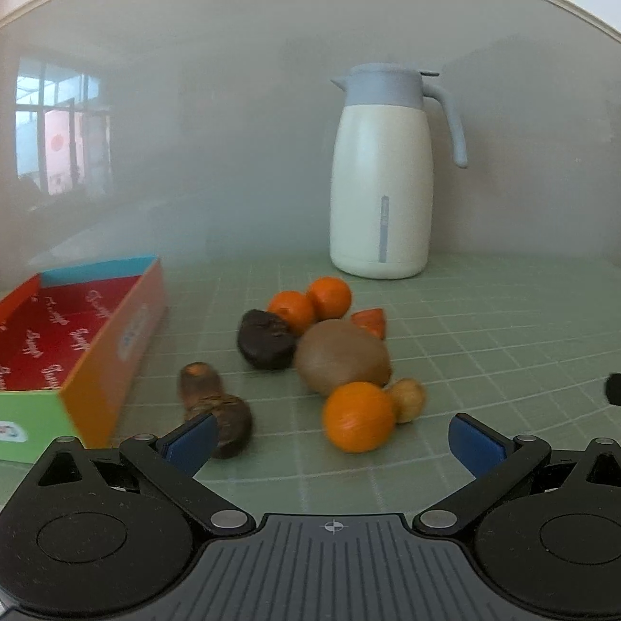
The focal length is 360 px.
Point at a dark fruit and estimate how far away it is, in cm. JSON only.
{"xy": [266, 341], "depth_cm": 25.3}
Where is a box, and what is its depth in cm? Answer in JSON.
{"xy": [46, 365], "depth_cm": 24.4}
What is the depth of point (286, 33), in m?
0.37
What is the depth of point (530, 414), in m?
0.21
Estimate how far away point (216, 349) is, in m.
0.28
